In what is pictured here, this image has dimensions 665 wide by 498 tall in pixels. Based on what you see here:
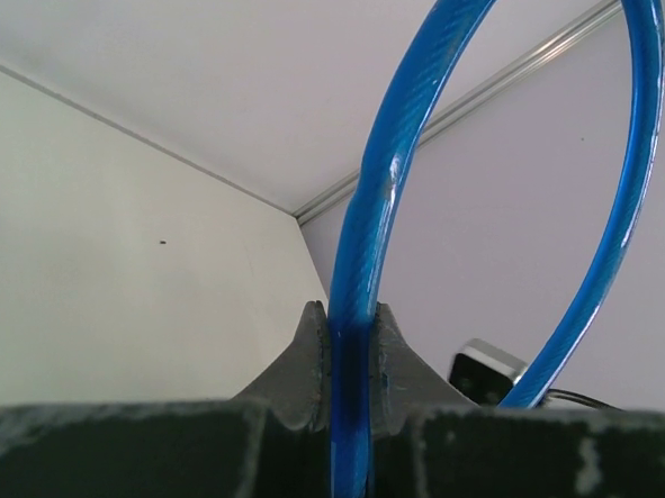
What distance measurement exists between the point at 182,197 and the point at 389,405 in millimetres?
707

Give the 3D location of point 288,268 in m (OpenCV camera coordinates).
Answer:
(-0.079, 0.035, 0.898)

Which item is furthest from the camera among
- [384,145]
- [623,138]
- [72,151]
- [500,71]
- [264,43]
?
[500,71]

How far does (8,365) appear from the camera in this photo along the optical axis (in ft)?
1.298

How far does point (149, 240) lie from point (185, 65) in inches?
9.84

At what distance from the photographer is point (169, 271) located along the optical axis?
617 millimetres

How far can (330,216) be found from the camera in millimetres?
1063

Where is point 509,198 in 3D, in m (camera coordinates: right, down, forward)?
(0.329, -0.094, 0.881)

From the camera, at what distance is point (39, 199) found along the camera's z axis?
514 mm

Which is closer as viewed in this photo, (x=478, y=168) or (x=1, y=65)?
(x=1, y=65)

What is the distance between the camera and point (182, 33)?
63.5 centimetres

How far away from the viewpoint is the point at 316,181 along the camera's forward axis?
3.301 feet

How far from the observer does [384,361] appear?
9.4 cm

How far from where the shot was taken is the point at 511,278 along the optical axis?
846 mm

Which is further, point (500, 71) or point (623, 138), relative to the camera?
point (500, 71)

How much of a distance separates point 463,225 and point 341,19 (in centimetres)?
42.9

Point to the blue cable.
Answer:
(352, 355)

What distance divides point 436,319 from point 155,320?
52.6 cm
